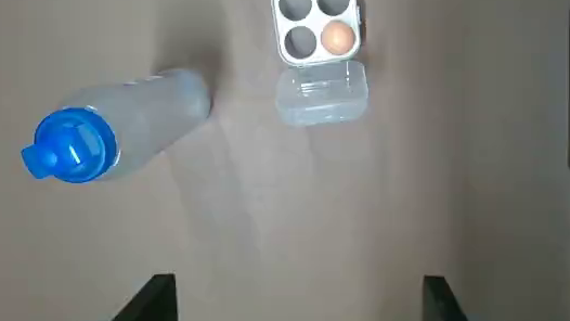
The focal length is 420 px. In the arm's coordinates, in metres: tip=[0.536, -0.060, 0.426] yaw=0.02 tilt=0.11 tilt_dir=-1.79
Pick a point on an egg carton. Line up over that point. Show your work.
Egg carton: at (307, 3)
Where the gripper would land: (332, 109)
Error right in the picture ≈ -0.028 m
Error up in the picture ≈ 0.136 m
Picture right, in the arm's axes = (cos(yaw), sin(yaw)) = (cos(0.02), sin(0.02)) = (1.000, 0.020)
Picture up, in the arm's axes = (-sin(yaw), cos(yaw)) = (-0.020, 1.000)
Move = error right × picture right + error up × picture up = -0.028 × (1.000, 0.020) + 0.136 × (-0.020, 1.000) = (-0.031, 0.135) m
Target = tip + move = (0.536, -0.060) + (-0.031, 0.135) = (0.505, 0.075) m
Distance to move = √((-0.031)² + 0.135²) = 0.139 m
Already lined up (within 0.02 m)? 0.139 ≥ 0.02, so no
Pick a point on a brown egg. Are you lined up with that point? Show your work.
Brown egg: at (338, 36)
Where the gripper would land: (332, 109)
Error right in the picture ≈ 0.010 m
Error up in the picture ≈ 0.095 m
Picture right, in the arm's axes = (cos(yaw), sin(yaw)) = (cos(0.02), sin(0.02)) = (1.000, 0.020)
Picture up, in the arm's axes = (-sin(yaw), cos(yaw)) = (-0.020, 1.000)
Move = error right × picture right + error up × picture up = 0.010 × (1.000, 0.020) + 0.095 × (-0.020, 1.000) = (0.008, 0.095) m
Target = tip + move = (0.536, -0.060) + (0.008, 0.095) = (0.544, 0.035) m
Distance to move = √(0.008² + 0.095²) = 0.095 m
Lined up (within 0.02 m)? 0.095 ≥ 0.02, so no
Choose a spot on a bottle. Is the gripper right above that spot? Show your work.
Bottle: at (107, 129)
Where the gripper would land: (332, 109)
Error right in the picture ≈ -0.179 m
Error up in the picture ≈ 0.021 m (measured in the arm's xy plane; from this camera angle, the point appears below the landing spot)
Picture right, in the arm's axes = (cos(yaw), sin(yaw)) = (cos(0.02), sin(0.02)) = (1.000, 0.020)
Picture up, in the arm's axes = (-sin(yaw), cos(yaw)) = (-0.020, 1.000)
Move = error right × picture right + error up × picture up = -0.179 × (1.000, 0.020) + 0.021 × (-0.020, 1.000) = (-0.179, 0.017) m
Target = tip + move = (0.536, -0.060) + (-0.179, 0.017) = (0.357, -0.043) m
Distance to move = √((-0.179)² + 0.017²) = 0.180 m
Lined up (within 0.02 m)? 0.180 ≥ 0.02, so no
